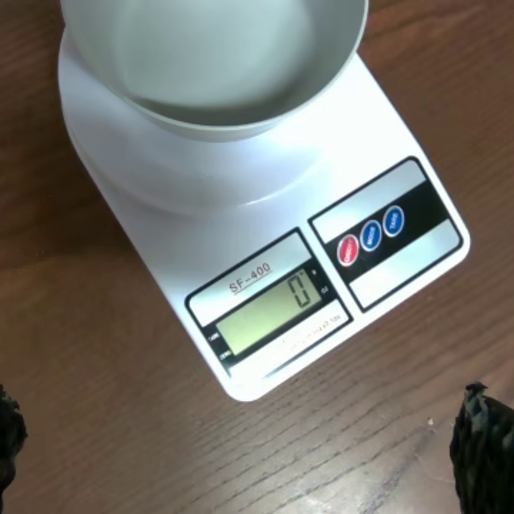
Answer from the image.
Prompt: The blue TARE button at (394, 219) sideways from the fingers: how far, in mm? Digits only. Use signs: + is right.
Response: 80

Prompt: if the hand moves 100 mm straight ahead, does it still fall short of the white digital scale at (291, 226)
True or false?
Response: true

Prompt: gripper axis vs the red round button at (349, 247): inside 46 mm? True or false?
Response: false

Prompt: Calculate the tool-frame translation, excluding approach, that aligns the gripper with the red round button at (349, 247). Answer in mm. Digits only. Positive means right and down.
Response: 55, 27

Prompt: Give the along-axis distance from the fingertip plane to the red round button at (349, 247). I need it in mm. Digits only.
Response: 143

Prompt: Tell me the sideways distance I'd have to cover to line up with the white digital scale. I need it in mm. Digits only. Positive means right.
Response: 26

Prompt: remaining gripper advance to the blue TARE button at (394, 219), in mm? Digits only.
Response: 153

